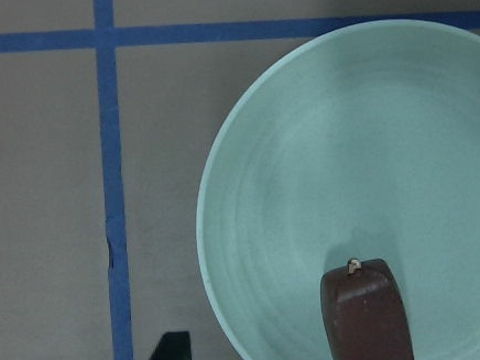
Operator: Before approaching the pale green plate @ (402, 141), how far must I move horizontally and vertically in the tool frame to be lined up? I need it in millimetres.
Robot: In the gripper frame, pointing the fingers straight at the pale green plate @ (402, 141) calls for a shift of 40 mm to the right and 55 mm up.
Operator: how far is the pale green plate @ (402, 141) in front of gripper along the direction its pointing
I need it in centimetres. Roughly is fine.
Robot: The along-axis distance from the fingertips to the pale green plate @ (402, 141) works out to 12 cm.
